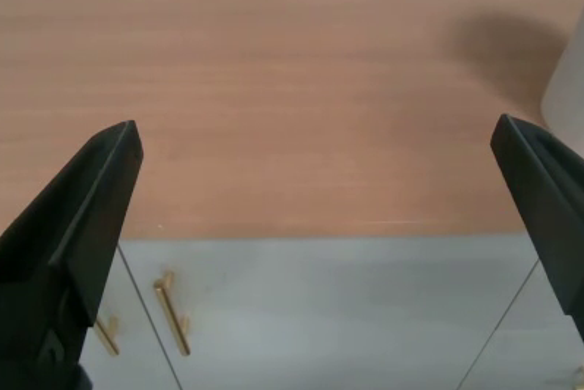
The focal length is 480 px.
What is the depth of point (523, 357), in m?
0.625
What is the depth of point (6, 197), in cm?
40.6
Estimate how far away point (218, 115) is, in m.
0.481
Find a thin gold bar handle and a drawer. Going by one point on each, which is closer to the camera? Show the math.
Thin gold bar handle: at (163, 283), depth ≈ 42.9 cm
Drawer: at (332, 318), depth ≈ 50.9 cm
Comparison: 42.9 < 50.9
Closer: thin gold bar handle
